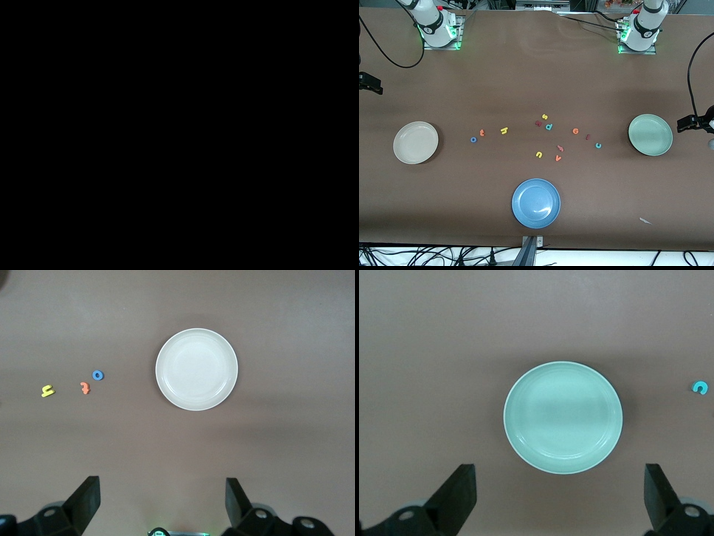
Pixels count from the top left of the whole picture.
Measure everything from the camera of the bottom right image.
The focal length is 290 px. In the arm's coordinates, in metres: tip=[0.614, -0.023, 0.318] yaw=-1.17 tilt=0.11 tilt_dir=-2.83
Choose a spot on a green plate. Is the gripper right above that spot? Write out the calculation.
Green plate: at (562, 418)
Going straight down, the gripper lands at: (574, 364)
Error right in the picture ≈ -0.023 m
Error up in the picture ≈ -0.099 m
Picture right, in the arm's axes = (cos(yaw), sin(yaw)) = (cos(-1.17), sin(-1.17)) = (0.390, -0.921)
Picture up, in the arm's axes = (-sin(yaw), cos(yaw)) = (0.921, 0.390)
Move = error right · picture right + error up · picture up = -0.023 · (0.390, -0.921) + (-0.099) · (0.921, 0.390) = (-0.100, -0.017) m
Target = tip + move = (0.614, -0.023) + (-0.100, -0.017) = (0.514, -0.040) m
Length of the move = √((-0.100)² + (-0.017)²) = 0.101 m
Lined up (within 0.02 m)? 0.101 ≥ 0.02, so no
